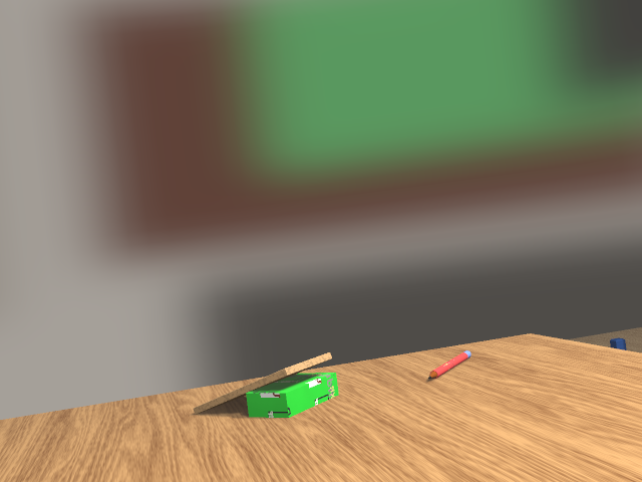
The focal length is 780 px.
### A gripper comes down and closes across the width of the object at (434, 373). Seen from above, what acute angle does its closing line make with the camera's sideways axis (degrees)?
28°.

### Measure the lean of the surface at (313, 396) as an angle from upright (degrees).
0°.

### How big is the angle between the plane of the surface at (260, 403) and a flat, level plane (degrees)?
90°.

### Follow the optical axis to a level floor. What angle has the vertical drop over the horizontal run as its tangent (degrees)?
0°.

